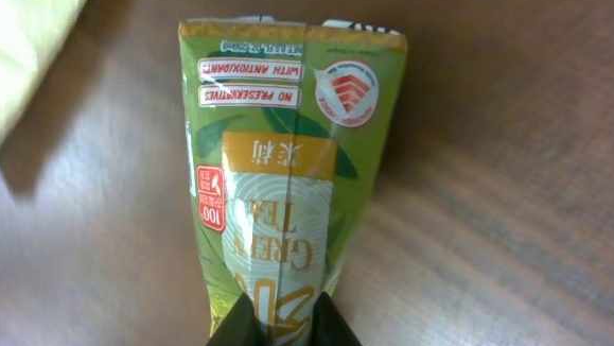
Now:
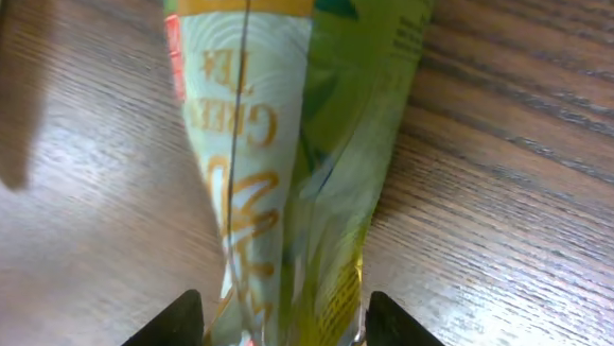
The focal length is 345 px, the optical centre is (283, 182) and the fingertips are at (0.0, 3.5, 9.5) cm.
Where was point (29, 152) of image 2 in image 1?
[40, 170]
